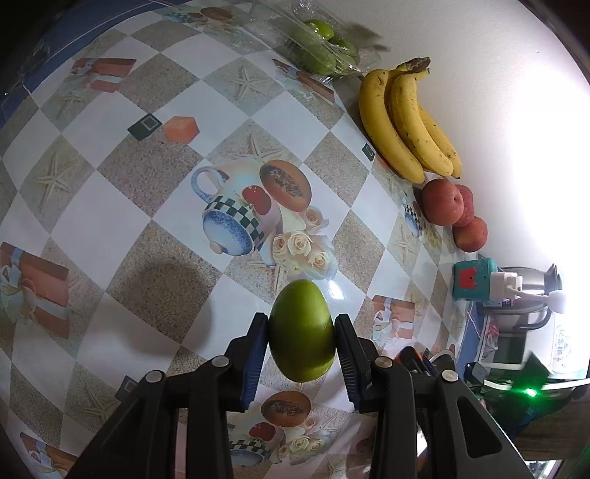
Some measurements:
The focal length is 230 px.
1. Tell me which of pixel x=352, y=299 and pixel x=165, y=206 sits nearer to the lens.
Pixel x=165, y=206
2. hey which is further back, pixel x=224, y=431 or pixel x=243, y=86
Pixel x=243, y=86
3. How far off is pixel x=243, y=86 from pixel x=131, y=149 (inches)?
4.8 in
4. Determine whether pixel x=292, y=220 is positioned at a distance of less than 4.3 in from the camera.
No
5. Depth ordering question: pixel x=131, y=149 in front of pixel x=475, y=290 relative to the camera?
Yes
